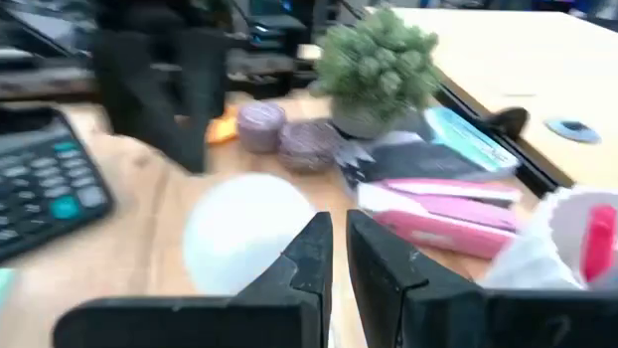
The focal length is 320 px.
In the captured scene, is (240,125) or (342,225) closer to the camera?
(342,225)

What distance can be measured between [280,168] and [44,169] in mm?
230

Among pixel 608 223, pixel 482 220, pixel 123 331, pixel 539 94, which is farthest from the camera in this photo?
pixel 539 94

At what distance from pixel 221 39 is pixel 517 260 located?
0.668 feet

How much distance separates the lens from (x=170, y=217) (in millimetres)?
309

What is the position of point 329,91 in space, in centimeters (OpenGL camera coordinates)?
(2.3, 9.2, -36.1)

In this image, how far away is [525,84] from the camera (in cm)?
61.8

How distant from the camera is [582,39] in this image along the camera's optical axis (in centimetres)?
87.4

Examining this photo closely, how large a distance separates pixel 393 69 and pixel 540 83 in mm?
485

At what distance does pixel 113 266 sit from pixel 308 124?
0.236 metres

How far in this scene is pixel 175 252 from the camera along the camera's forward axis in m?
0.280

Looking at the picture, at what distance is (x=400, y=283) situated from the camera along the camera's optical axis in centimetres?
6.2

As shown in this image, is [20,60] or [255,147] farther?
[255,147]

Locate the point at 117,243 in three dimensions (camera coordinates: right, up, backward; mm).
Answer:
(-168, -61, -282)

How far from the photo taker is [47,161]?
31.2cm

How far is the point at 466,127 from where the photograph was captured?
1.464 feet

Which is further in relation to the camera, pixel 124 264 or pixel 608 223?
pixel 124 264

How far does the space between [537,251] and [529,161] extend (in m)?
0.277

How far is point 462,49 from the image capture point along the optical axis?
74.1 centimetres

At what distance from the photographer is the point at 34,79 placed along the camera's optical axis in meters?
0.163

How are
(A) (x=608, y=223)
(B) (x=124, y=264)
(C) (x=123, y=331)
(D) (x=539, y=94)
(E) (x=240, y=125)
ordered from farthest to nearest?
(D) (x=539, y=94) → (E) (x=240, y=125) → (B) (x=124, y=264) → (A) (x=608, y=223) → (C) (x=123, y=331)

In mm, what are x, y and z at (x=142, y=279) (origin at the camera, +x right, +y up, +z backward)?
(-134, -85, -258)

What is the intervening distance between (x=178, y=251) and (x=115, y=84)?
0.536ft
